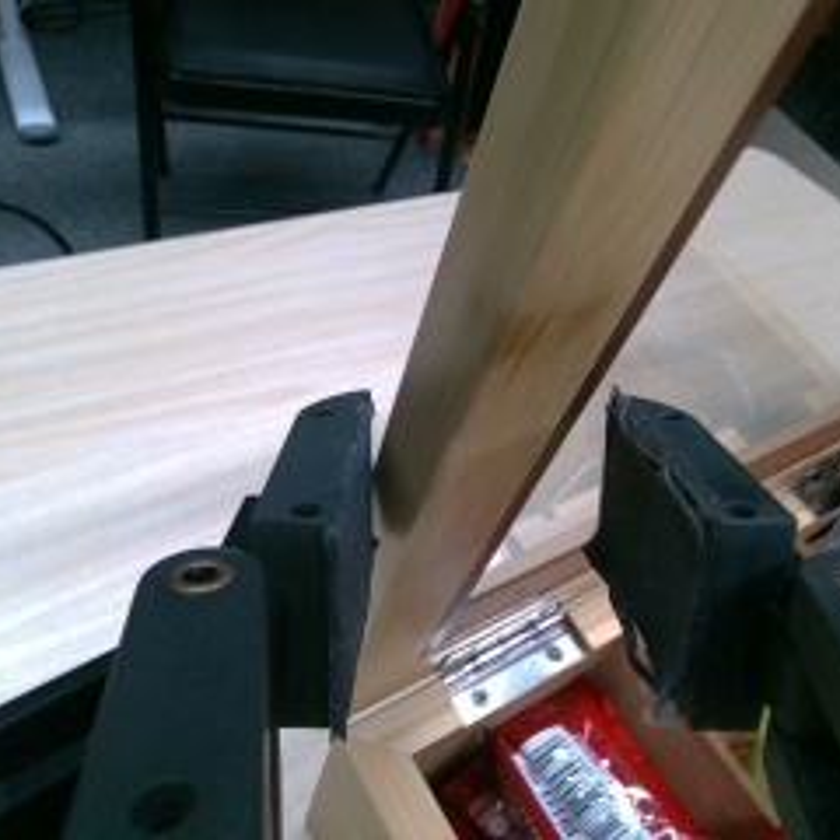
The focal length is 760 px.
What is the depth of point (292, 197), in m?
1.492
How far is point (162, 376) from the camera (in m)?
0.315
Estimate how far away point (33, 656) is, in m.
0.231
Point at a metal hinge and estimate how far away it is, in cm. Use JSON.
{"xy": [491, 673], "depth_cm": 18.0}
